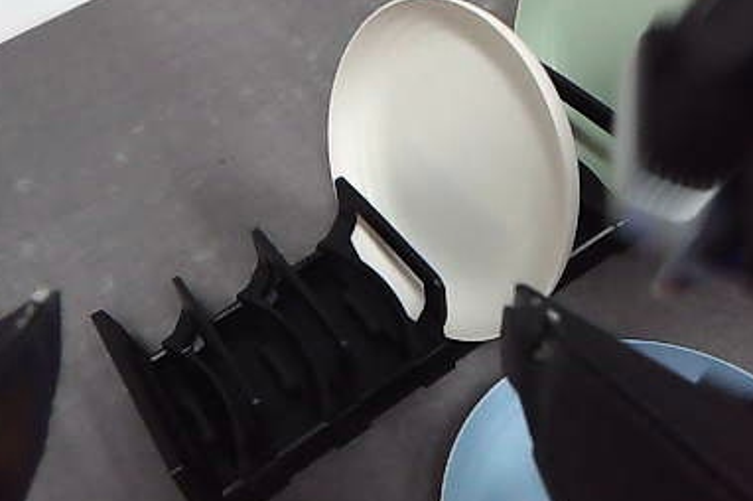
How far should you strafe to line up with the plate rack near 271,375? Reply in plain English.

Should be 0.3 inches left.

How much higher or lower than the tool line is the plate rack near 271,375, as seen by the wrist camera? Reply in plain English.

Around 10.1 inches down, I think.

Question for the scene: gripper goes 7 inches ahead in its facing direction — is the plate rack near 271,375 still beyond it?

yes

